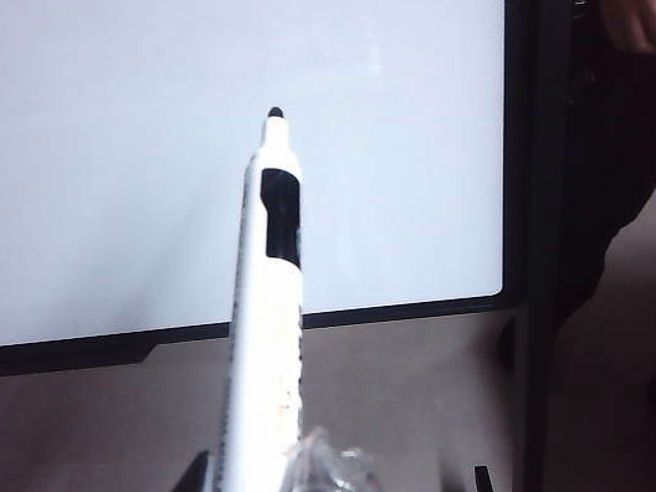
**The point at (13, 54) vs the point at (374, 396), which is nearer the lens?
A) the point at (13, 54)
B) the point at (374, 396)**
A) the point at (13, 54)

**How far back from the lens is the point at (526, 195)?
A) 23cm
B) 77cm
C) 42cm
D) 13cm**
C) 42cm

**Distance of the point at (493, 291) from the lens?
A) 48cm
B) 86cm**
A) 48cm

